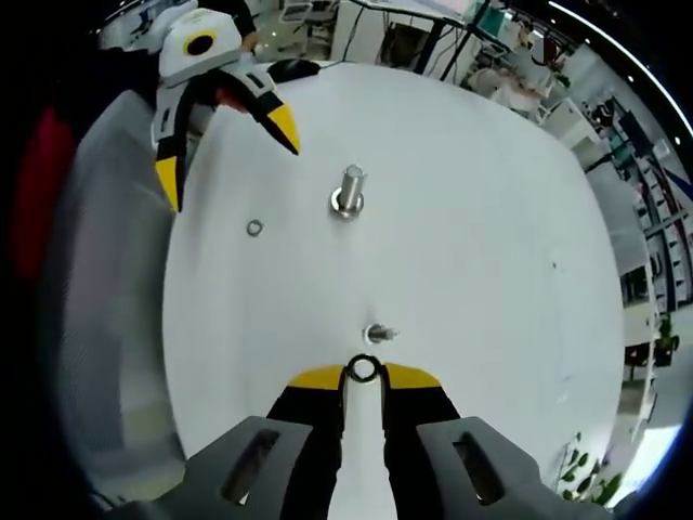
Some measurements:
**Question:** How far back from point (342,221) is point (297,106) along the optical axis?
**Answer:** 4.6 cm

**Question:** Which one is closer to the lens, point (506,339) or point (534,238), in this image?
**Answer:** point (506,339)

**Question:** Identify the one closer to the camera: point (177,263) or point (275,141).
**Answer:** point (177,263)

**Question:** How distant is point (177,263) from point (342,221)?
**Answer:** 20.0 cm

**Question:** Distance of point (340,300) from camera < 10 cm?
**Answer:** no

**Question:** How far apart are point (340,300) and point (506,339) in real space, point to point?
**Answer:** 22.6 cm

